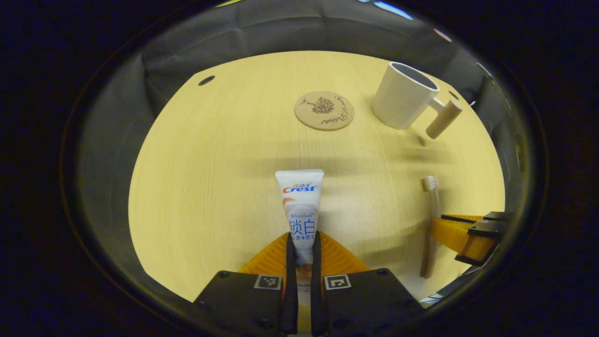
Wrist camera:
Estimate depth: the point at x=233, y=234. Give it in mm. 136 millimeters
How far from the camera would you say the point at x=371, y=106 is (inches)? 7.9 inches
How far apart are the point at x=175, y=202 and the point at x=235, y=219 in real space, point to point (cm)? 10.5 centimeters
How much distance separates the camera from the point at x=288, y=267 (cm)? 8.2 centimeters
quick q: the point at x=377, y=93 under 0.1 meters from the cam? No
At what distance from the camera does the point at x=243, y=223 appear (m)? 0.142 meters
